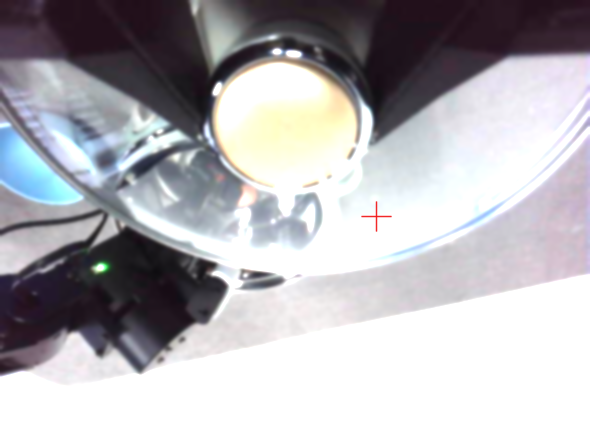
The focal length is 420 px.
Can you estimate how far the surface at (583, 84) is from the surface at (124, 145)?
~17.1 cm

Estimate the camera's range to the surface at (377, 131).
~11.4 cm

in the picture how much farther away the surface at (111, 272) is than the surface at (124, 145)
~15.7 cm

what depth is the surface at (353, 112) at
~9.7 cm

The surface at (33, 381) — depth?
~117.8 cm

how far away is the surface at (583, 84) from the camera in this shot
~13.8 cm

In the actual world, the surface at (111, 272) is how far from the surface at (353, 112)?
~29.1 cm

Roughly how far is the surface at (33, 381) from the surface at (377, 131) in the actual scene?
~137.9 cm

